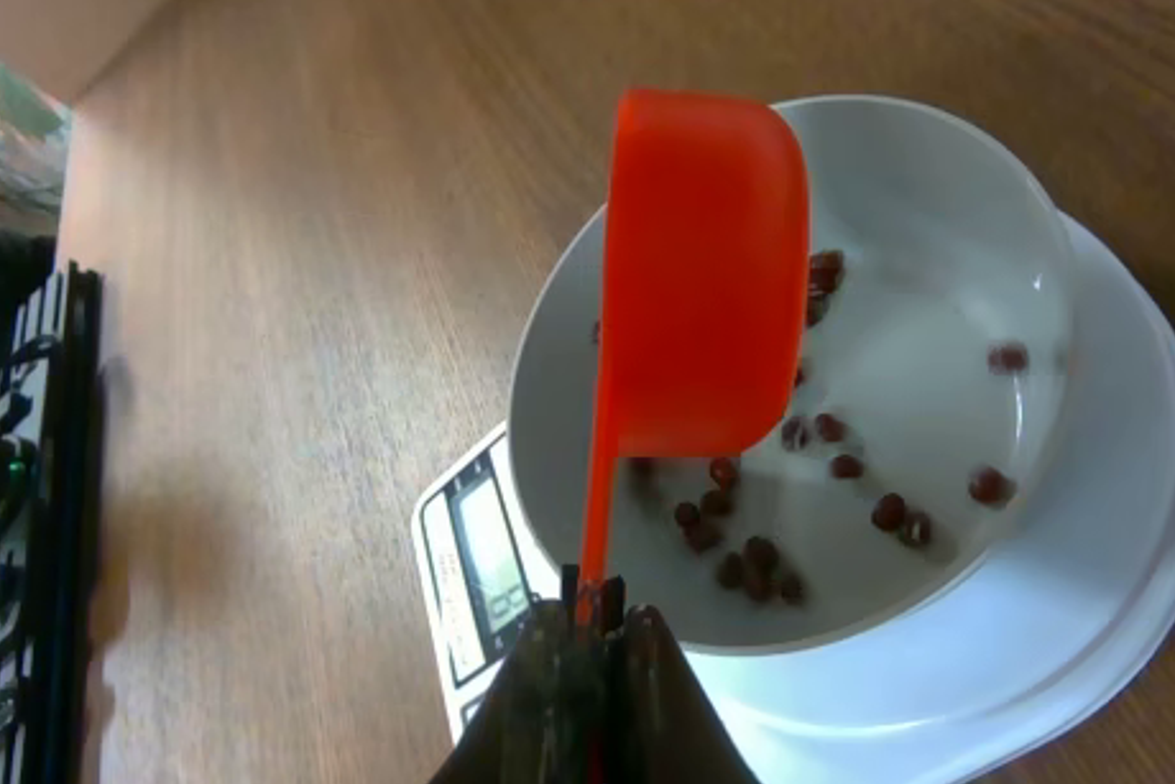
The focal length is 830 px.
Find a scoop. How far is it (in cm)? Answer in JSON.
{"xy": [706, 195], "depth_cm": 10.5}
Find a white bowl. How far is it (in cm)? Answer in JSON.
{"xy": [933, 208], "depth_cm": 18.4}
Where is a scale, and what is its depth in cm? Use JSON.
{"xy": [877, 716], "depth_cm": 16.9}
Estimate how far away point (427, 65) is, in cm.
47.0
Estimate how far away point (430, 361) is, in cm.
35.5
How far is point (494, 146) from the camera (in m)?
0.399
